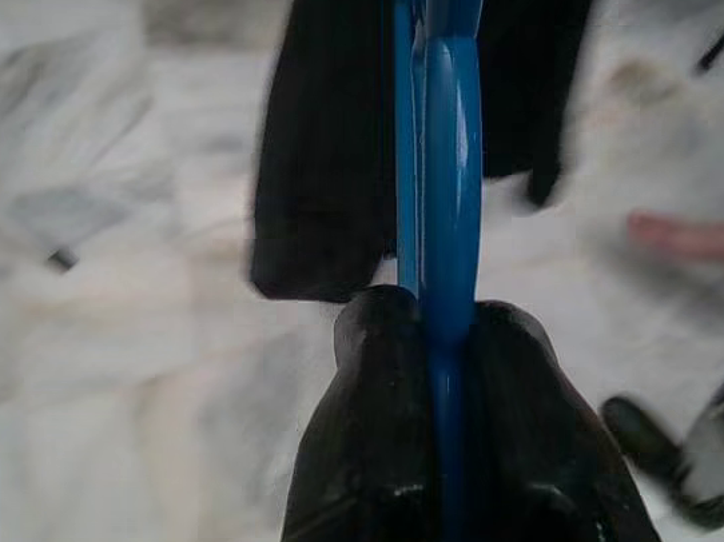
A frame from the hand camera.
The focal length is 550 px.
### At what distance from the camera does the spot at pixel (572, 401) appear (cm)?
6.4

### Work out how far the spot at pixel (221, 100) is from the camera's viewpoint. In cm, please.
89.9

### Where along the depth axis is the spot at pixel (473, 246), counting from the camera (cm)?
7.6

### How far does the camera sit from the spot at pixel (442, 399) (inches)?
3.0

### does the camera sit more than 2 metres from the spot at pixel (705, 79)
Nope

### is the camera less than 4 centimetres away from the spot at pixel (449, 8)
Nope

